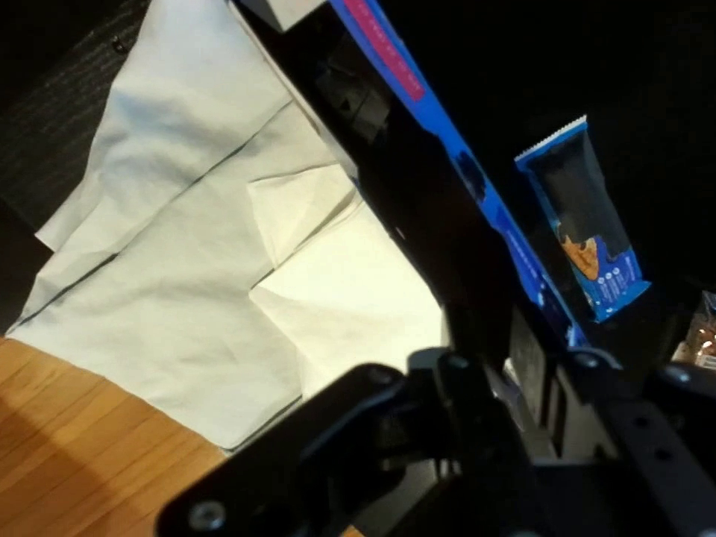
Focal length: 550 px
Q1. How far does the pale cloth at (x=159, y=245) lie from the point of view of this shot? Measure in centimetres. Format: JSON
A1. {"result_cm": 33.6}

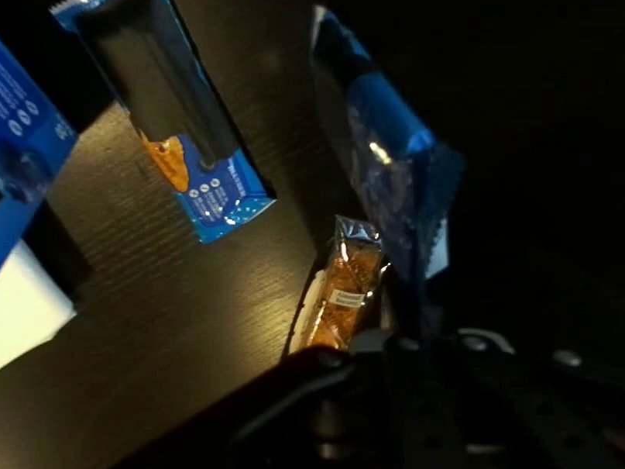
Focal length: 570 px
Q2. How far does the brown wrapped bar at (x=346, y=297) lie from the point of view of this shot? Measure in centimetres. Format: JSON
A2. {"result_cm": 35.0}

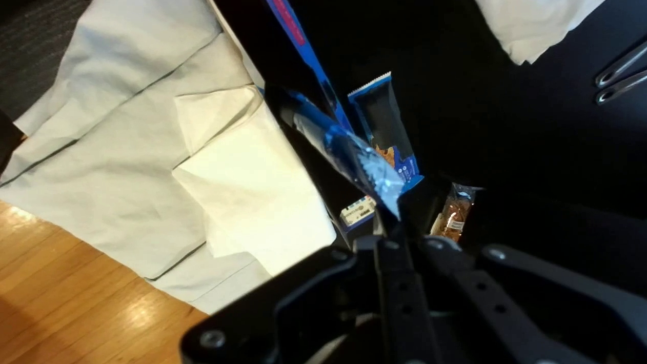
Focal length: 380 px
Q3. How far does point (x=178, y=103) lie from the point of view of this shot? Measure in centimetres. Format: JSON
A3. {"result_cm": 33.6}

